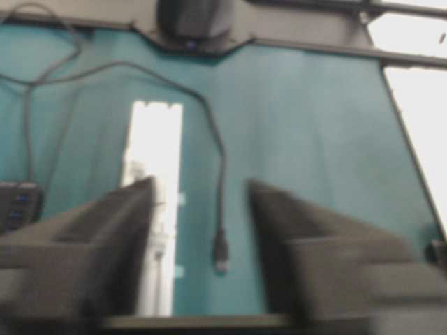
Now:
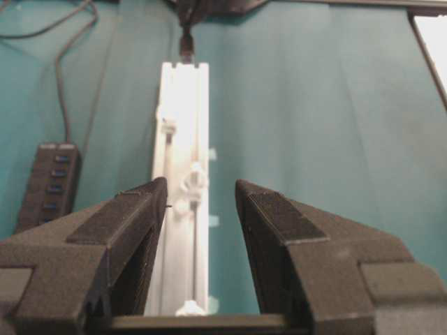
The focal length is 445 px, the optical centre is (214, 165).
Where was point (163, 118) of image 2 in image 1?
[132, 161]
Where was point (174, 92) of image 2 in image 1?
[145, 133]
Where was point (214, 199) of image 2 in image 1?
[180, 248]
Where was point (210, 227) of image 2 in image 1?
[175, 279]
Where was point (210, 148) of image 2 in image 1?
[180, 192]
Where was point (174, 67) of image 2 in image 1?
[146, 106]
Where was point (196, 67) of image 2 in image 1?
[169, 106]
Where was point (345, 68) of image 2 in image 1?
[317, 116]
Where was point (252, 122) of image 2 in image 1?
[223, 167]
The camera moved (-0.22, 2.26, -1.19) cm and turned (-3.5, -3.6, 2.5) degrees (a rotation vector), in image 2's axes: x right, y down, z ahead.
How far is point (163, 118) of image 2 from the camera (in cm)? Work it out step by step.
In image 1: (132, 161)
Lens distortion: small
Corrected for the turn = (132, 161) rotated by (3.5, 3.6, -2.5) degrees = (160, 137)
Disparity in y = 137 - 118 = 19 px
Pixels from centre = 137 - 165 = -28 px
Depth = (focal length * move down - pixels from centre * move ahead) / disparity = (445 * 2.26 - (-28) * (-1.19)) / 19 = (1005.7 - 33.32) / 19 = 972.38 / 19 = 51.2 cm
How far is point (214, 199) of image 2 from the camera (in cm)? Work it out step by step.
In image 1: (180, 248)
Lens distortion: small
Corrected for the turn = (180, 248) rotated by (3.5, 3.6, -2.5) degrees = (211, 221)
Disparity in y = 221 - 199 = 22 px
Pixels from centre = 221 - 165 = 56 px
Depth = (focal length * move down - pixels from centre * move ahead) / disparity = (445 * 2.26 - 56 * (-1.19)) / 22 = (1005.7 - (-66.64)) / 22 = 1072.34 / 22 = 48.7 cm
